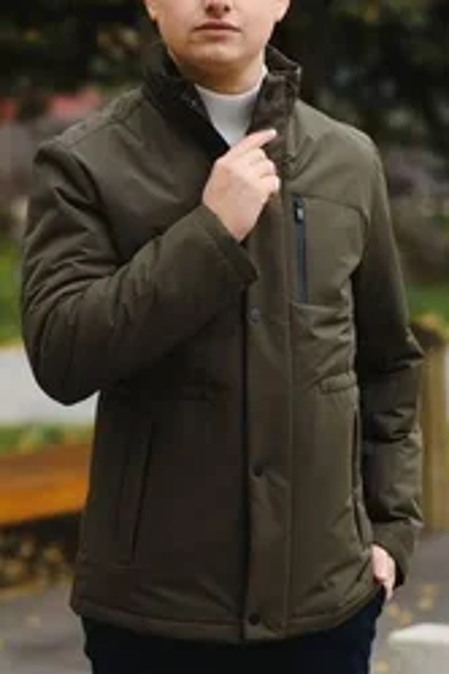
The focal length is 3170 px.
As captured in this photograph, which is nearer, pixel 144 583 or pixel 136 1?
pixel 144 583

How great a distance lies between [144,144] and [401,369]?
2.00 ft

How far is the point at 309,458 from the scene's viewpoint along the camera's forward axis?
4.79 meters

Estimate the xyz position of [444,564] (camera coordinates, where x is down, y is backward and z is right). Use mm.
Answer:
(869, -12098, 844)

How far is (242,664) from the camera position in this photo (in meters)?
4.83

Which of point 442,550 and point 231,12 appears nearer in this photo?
point 231,12

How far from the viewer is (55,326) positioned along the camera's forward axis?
4659mm

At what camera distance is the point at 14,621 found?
36.2ft

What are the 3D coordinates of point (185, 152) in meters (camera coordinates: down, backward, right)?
(-0.28, -4.78, -0.06)

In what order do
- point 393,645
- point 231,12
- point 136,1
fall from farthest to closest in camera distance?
point 136,1 → point 393,645 → point 231,12

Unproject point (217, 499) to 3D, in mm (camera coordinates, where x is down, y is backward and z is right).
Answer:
(243, -4732, -10)

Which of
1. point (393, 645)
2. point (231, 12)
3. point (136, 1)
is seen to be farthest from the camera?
point (136, 1)

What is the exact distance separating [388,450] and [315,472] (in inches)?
11.8

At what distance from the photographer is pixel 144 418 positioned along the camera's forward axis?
4.75 meters

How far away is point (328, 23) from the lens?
10.8 m

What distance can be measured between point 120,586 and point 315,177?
2.26ft

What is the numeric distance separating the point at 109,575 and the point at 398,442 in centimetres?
58

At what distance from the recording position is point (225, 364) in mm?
4720

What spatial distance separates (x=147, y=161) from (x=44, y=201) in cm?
17

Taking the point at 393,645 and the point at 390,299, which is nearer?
the point at 390,299

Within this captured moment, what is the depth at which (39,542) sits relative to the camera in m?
12.6

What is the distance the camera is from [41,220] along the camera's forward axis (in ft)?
15.7

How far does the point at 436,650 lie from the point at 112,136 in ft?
10.2
